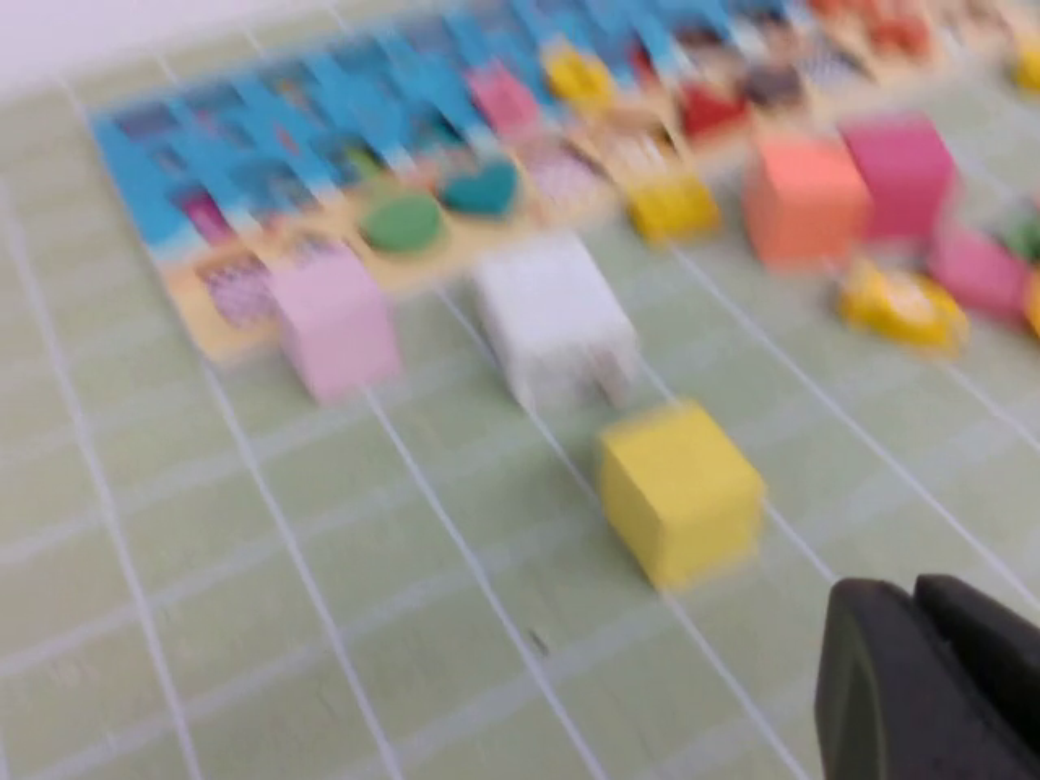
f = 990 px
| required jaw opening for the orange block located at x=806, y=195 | 0.051 m. |
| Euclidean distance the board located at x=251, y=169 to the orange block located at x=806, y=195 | 0.247 m. |
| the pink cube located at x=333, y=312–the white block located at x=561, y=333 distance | 0.080 m. |
